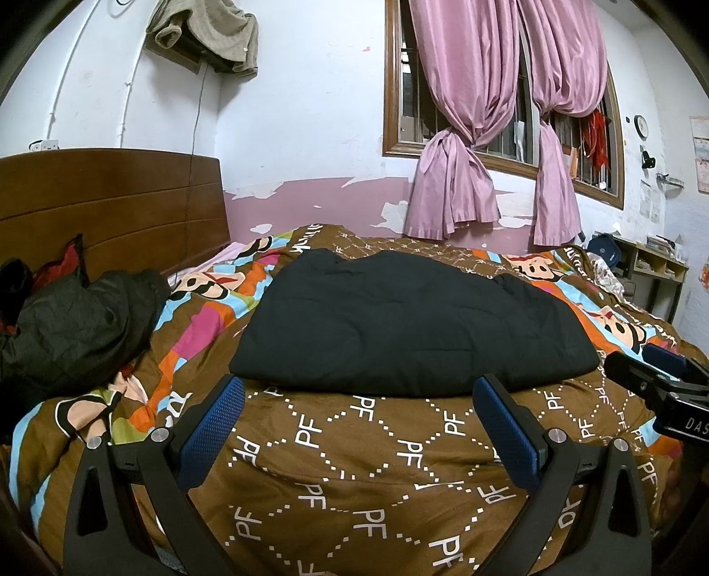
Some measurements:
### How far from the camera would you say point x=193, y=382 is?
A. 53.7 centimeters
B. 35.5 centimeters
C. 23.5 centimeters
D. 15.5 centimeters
B. 35.5 centimeters

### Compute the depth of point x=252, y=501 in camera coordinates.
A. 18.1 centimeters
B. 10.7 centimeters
A. 18.1 centimeters

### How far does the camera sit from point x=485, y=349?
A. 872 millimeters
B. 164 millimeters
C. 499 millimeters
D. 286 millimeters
D. 286 millimeters

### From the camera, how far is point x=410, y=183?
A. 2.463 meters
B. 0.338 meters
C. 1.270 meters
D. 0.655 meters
C. 1.270 meters

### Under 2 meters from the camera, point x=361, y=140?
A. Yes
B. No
A. Yes

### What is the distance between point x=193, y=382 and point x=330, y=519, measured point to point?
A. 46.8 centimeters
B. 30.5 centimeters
B. 30.5 centimeters

